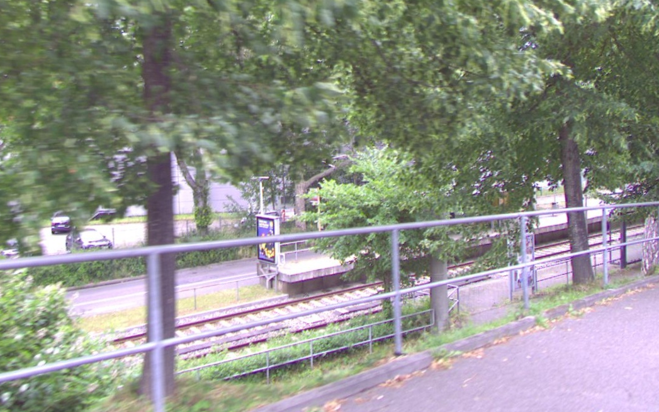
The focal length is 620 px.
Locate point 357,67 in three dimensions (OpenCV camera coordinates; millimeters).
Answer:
(234, -1169, 5518)

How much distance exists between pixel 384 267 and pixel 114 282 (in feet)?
57.3

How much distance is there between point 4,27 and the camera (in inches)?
127

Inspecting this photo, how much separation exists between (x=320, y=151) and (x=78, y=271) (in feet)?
90.2

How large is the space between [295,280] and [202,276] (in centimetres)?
602

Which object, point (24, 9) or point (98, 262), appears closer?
point (24, 9)

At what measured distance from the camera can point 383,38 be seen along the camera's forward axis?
5.21 meters

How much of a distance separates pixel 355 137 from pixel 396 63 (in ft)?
2.12

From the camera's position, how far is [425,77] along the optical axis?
4742 millimetres

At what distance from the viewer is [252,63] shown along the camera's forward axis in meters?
5.50

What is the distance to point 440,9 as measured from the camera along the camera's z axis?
13.3ft

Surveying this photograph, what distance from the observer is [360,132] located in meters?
4.98

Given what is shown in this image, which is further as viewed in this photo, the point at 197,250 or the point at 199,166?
the point at 197,250

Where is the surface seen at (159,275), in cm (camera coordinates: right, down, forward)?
(-893, 353, 3228)

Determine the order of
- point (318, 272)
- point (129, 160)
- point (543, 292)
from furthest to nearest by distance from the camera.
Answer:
point (318, 272), point (543, 292), point (129, 160)

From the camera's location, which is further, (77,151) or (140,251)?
(140,251)

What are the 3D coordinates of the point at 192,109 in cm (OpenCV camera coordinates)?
(-74, -50, 329)

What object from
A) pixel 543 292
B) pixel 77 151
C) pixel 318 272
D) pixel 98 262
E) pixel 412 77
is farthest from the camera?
pixel 98 262

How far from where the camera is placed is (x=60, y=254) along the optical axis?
33724 millimetres

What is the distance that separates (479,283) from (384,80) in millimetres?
26924

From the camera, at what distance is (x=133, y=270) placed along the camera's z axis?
31.7 m

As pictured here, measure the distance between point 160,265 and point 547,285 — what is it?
18.8 meters

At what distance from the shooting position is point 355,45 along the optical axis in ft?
16.5
